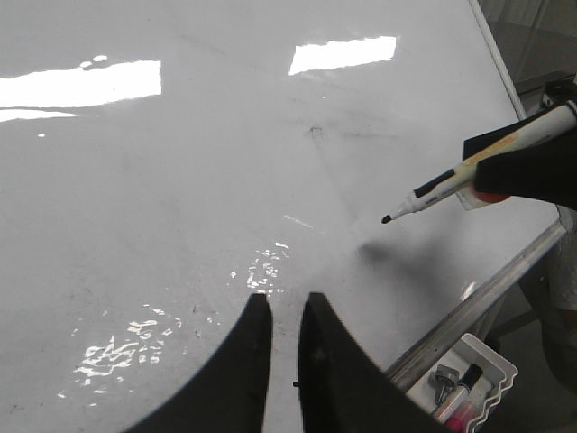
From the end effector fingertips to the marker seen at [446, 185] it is 21.3 cm.
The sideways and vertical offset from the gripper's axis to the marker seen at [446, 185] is 10.8 cm right and 2.4 cm down.
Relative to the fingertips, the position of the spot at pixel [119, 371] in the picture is lower.
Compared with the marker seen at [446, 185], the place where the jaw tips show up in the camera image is lower.
